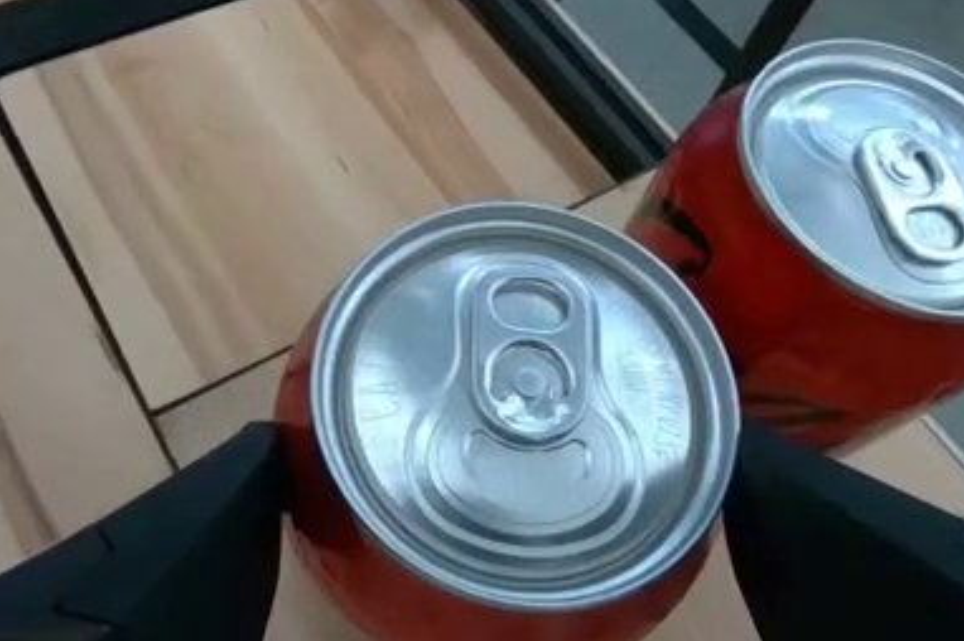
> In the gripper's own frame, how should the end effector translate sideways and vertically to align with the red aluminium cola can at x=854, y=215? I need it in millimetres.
To center the red aluminium cola can at x=854, y=215 on the tool axis, the gripper moves 52 mm to the right and 26 mm up.
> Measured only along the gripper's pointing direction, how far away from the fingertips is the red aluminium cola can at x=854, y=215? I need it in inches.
1.0 in or so.
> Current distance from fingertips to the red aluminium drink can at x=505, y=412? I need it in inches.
Around 0.5 in to the red aluminium drink can at x=505, y=412.
